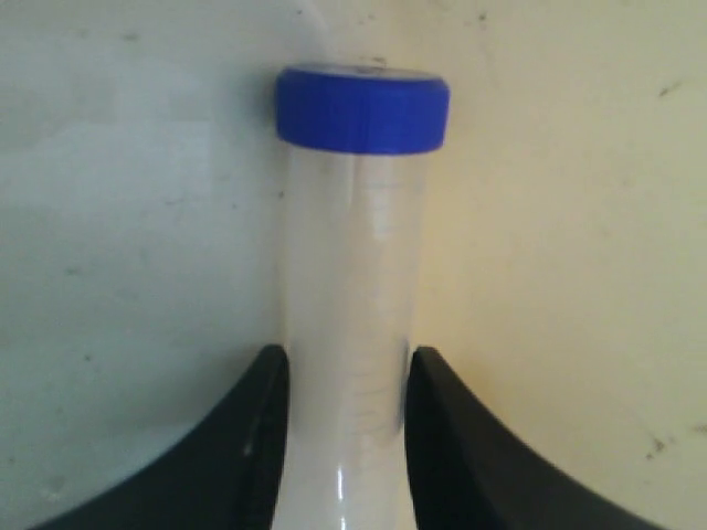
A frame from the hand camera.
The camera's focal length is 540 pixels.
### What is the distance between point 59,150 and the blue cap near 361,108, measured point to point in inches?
~1.9 inches

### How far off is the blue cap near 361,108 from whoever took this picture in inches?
The camera is 3.3 inches from the blue cap near 361,108.

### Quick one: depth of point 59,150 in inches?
About 3.5 inches from the camera.

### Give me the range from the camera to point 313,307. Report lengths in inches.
4.2 inches from the camera.

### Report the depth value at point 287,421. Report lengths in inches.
Roughly 3.4 inches from the viewpoint.

